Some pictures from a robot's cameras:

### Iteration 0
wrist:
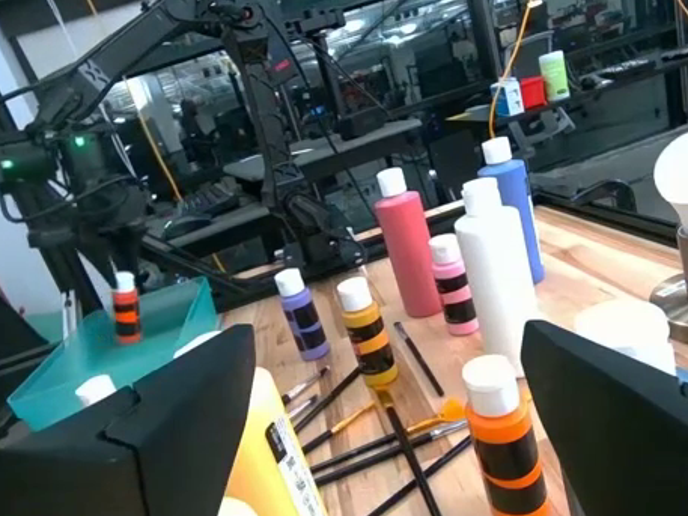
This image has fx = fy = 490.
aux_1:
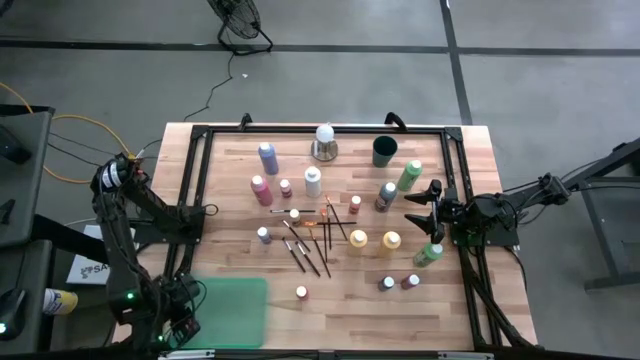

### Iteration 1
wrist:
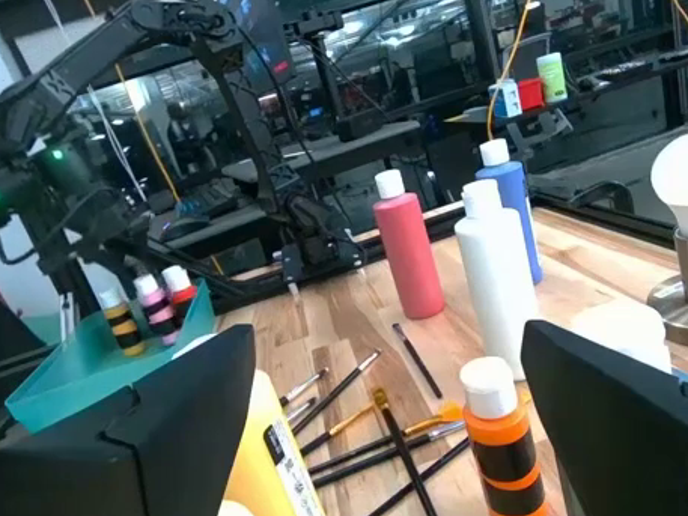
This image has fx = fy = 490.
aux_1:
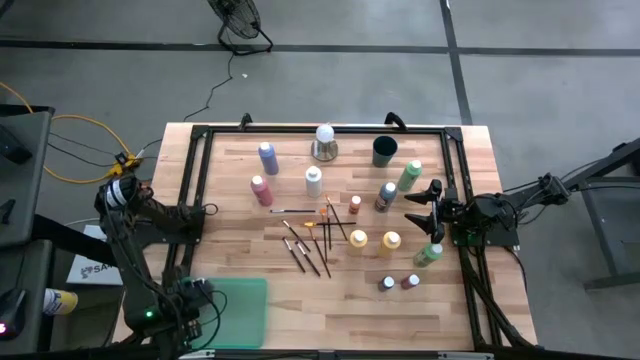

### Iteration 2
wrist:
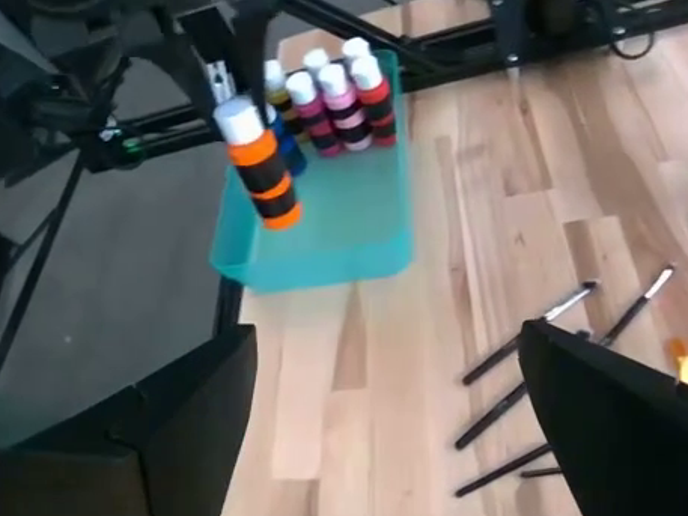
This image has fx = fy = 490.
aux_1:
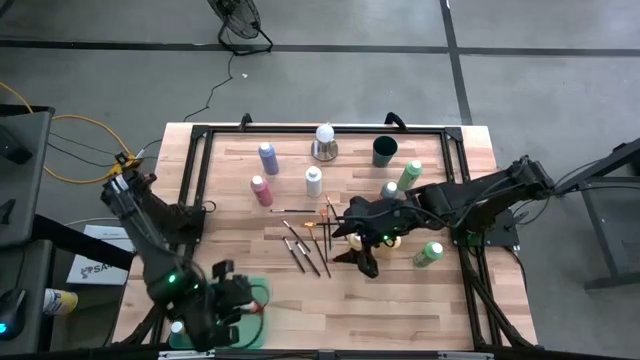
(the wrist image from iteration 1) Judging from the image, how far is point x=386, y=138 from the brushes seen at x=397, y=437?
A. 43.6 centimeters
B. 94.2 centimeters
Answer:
B.
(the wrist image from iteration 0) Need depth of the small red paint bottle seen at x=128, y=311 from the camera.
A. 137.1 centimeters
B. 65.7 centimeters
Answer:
B.
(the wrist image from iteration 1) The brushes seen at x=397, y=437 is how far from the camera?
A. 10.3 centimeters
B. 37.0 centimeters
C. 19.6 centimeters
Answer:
B.
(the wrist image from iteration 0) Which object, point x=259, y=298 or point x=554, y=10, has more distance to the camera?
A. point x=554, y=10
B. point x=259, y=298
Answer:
A.
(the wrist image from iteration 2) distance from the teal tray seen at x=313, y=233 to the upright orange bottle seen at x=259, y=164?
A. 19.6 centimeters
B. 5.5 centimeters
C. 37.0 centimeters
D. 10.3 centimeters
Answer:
A.
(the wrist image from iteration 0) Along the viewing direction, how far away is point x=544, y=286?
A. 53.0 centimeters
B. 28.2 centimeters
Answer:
A.
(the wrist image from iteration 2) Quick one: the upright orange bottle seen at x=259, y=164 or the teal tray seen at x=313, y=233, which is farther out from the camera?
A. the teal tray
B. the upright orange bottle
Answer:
A.
